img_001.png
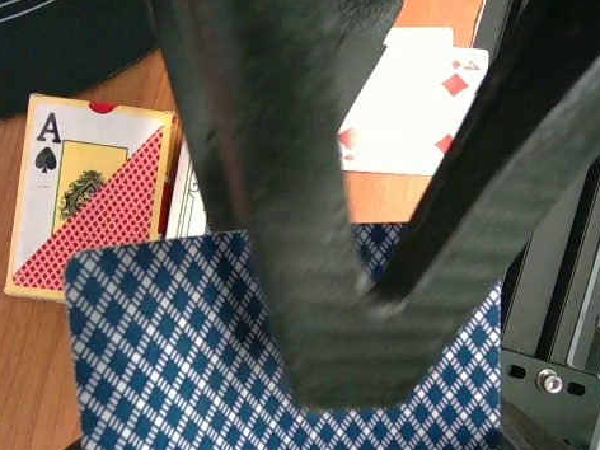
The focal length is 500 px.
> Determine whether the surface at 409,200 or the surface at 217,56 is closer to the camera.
the surface at 217,56
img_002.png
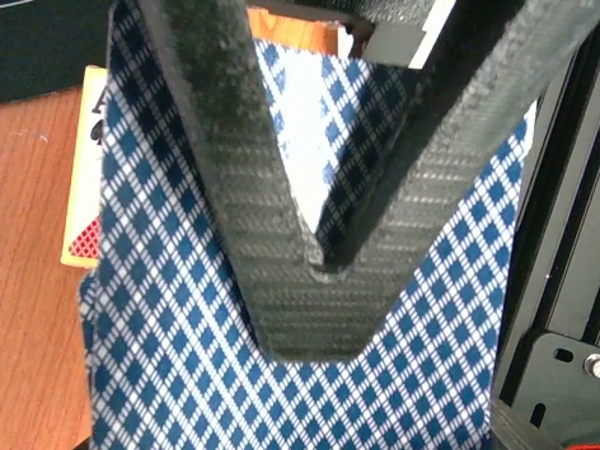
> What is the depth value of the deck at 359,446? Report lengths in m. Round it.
About 0.07 meters from the camera.
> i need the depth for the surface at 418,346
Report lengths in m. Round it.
0.07 meters from the camera.
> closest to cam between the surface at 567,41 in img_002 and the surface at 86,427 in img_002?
The surface at 567,41 in img_002 sits closer.
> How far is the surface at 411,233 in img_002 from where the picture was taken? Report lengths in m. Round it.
Close to 0.06 meters.
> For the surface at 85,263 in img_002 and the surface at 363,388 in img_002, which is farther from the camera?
The surface at 85,263 in img_002 is more distant.
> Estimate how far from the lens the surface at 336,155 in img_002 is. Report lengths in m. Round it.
About 0.06 meters.
